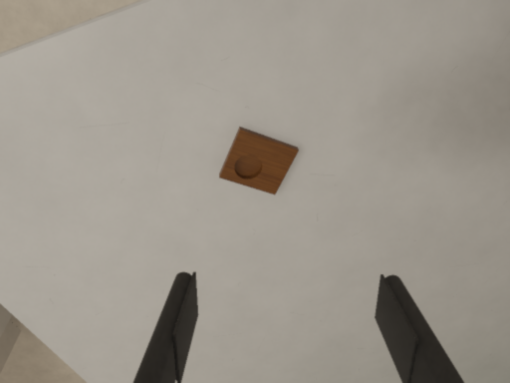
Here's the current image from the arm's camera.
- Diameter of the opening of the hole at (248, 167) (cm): 3.0 centimeters
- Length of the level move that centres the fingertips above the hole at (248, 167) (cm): 7.9 centimeters
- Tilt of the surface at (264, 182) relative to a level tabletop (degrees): 0 deg
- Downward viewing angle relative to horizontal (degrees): 56 deg
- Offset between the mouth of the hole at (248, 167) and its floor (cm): 0.7 centimeters
